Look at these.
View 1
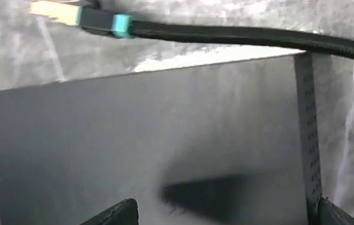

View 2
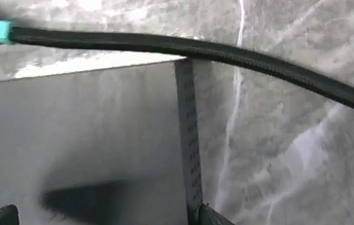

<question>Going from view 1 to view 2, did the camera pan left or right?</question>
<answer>right</answer>
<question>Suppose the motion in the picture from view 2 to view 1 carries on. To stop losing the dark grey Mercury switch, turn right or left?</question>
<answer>right</answer>
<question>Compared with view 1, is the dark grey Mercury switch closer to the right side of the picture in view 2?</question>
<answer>no</answer>
